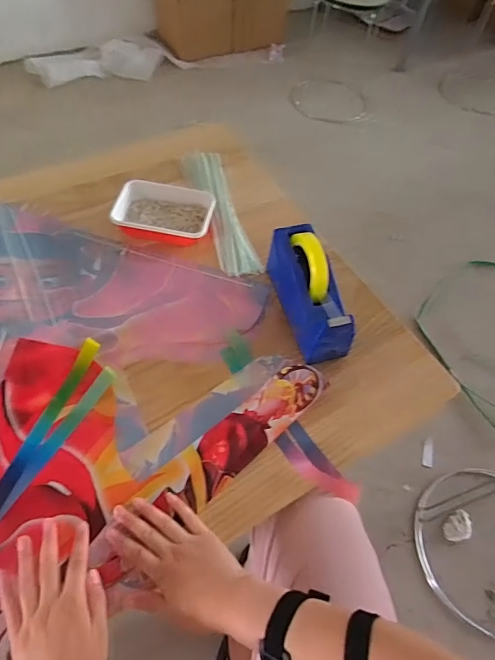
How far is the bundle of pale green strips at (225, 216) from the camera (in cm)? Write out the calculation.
Edges: (196, 152), (245, 275)
True span ≈ 25.3 cm
Span in pixels = sqrt((245 - 196)^2 + (275 - 152)^2) = 132 px
Focal length ≈ 440 px
Depth = focal length * true span / span in pixels = 440 * 25.3 / 132 = 84.3 cm
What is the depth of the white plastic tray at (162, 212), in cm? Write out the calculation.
Edges: (114, 202), (211, 222)
True span ≈ 18.0 cm
Span in pixels = sqrt((211 - 114)^2 + (222 - 202)^2) = 99 px
Depth = focal length * true span / span in pixels = 440 * 18.0 / 99 = 80.0 cm
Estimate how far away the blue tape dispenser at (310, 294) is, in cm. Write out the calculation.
Edges: (282, 228), (337, 359)
True span ≈ 21.6 cm
Span in pixels = sqrt((337 - 282)^2 + (359 - 228)^2) = 142 px
Depth = focal length * true span / span in pixels = 440 * 21.6 / 142 = 66.9 cm
